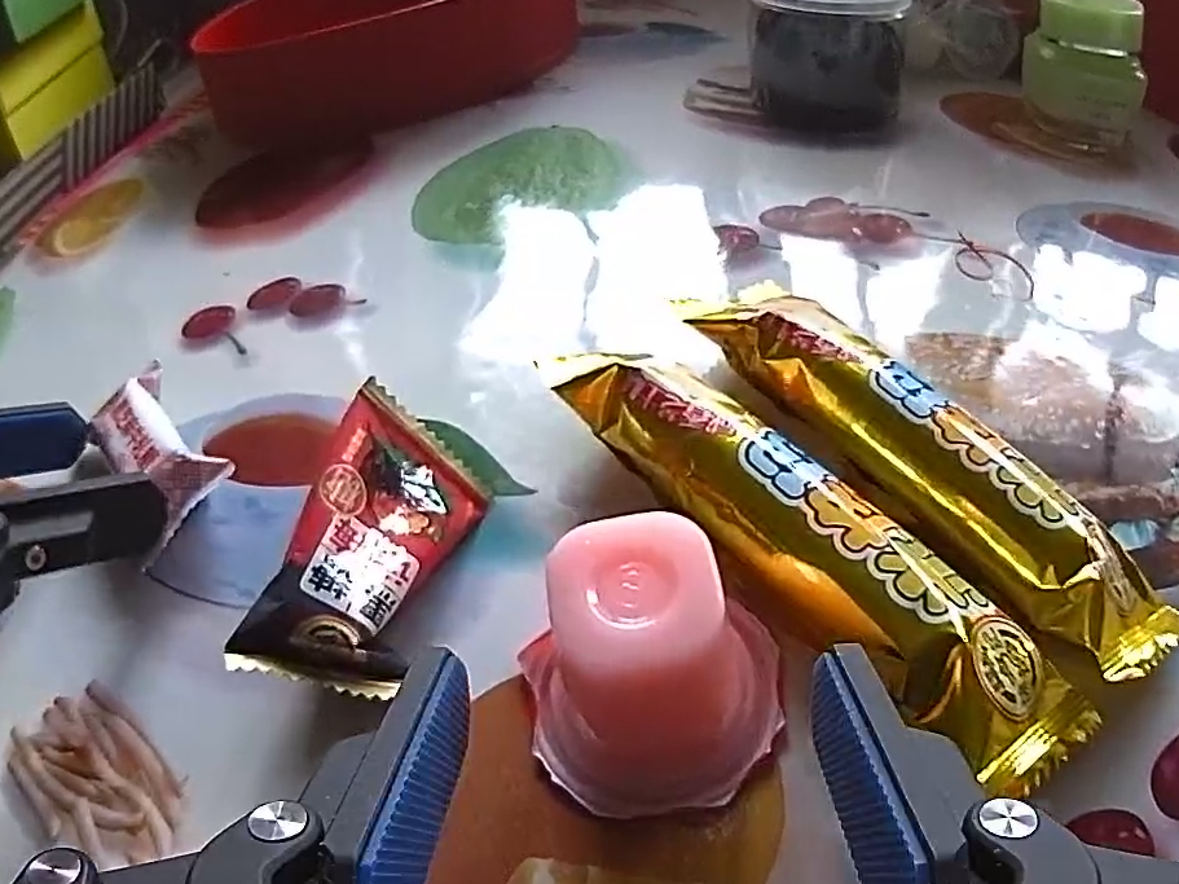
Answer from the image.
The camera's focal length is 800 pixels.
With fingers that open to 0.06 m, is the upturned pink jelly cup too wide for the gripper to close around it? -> no
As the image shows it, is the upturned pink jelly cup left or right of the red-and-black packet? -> right
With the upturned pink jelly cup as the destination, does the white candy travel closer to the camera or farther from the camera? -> closer
